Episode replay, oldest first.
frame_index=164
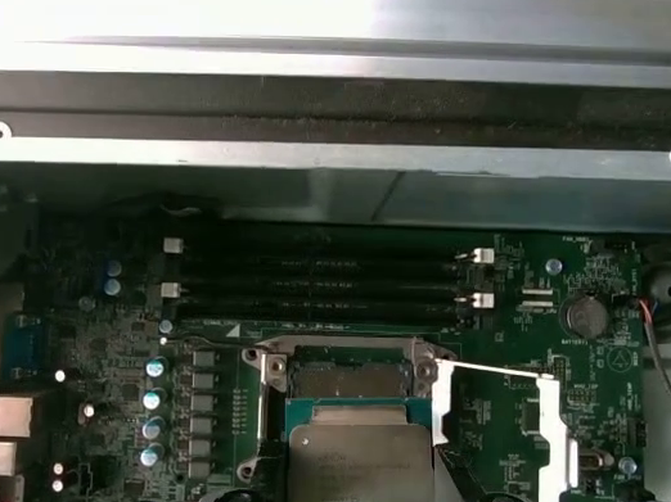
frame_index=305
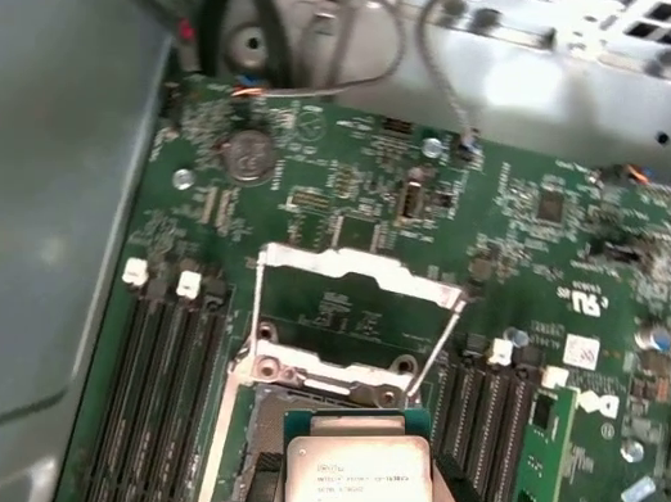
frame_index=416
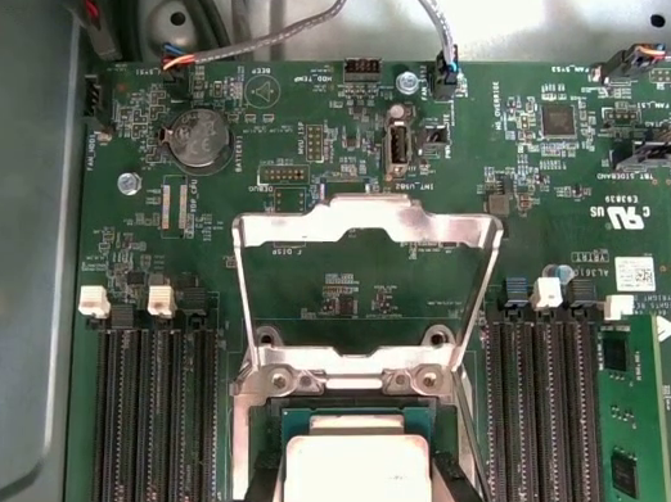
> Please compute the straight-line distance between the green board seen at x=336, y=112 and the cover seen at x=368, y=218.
2.9 inches.
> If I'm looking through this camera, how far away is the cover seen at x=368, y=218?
4.5 inches.
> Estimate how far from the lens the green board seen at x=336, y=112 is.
6.9 inches.
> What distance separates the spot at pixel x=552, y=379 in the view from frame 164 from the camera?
7.6 inches.
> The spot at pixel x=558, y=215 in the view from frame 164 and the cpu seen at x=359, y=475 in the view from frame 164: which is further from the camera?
The spot at pixel x=558, y=215 in the view from frame 164.
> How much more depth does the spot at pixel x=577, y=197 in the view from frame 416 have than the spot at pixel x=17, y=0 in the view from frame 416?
1.4 inches.
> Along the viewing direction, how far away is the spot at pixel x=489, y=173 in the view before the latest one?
8.2 inches.
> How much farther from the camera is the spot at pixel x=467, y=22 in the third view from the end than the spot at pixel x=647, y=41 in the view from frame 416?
3.4 inches.
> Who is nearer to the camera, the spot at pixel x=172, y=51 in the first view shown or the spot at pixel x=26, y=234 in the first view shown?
The spot at pixel x=26, y=234 in the first view shown.
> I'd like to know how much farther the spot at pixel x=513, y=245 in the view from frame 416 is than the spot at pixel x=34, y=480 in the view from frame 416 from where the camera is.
1.1 inches.
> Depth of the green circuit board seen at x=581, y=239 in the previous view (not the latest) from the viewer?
8.1 inches.
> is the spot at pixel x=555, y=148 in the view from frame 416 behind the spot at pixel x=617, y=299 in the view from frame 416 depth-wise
Yes.
